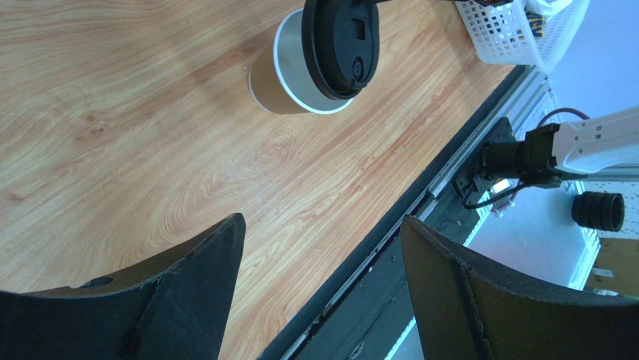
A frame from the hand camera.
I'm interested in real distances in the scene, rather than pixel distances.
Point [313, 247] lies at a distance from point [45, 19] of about 316 mm.
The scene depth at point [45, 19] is 246 mm.
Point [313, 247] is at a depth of 384 mm.
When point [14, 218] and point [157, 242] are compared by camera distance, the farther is point [157, 242].
